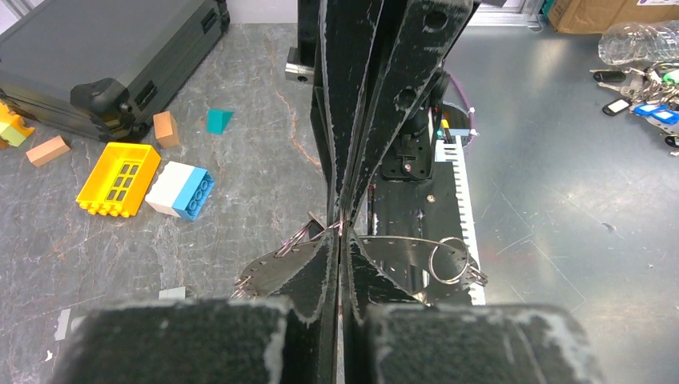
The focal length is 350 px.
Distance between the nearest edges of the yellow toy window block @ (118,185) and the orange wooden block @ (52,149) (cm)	8.3
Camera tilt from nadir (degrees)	31
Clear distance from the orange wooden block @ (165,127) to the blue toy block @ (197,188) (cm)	8.8
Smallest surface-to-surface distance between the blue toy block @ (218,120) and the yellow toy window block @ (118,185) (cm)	8.2
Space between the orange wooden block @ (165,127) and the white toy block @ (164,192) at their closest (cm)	5.8
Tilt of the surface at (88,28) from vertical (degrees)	82
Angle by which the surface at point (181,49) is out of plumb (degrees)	5
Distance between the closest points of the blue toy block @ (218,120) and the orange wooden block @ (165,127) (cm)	4.2
